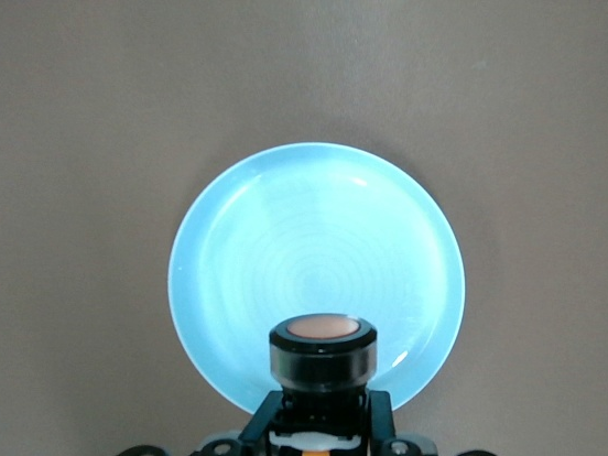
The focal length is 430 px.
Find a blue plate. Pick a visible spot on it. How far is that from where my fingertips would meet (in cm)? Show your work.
Where the fingertips would meet: pixel (325, 430), depth ≈ 16.4 cm
Blue plate: pixel (306, 228), depth ≈ 27.4 cm
Ahead = object depth - fingertip depth = 27.4 - 16.4 = 11.0 cm
Right of the fingertips ≈ -1.9 cm
Down from the fingertips ≈ -8.8 cm
Distance = sqrt(ahead^2 + right^2 + down^2) = sqrt(11.0^2 + (-1.9)^2 + (-8.8)^2) = 14.2 cm
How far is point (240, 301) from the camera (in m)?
0.284
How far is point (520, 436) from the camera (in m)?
0.311
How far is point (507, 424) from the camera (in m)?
0.309
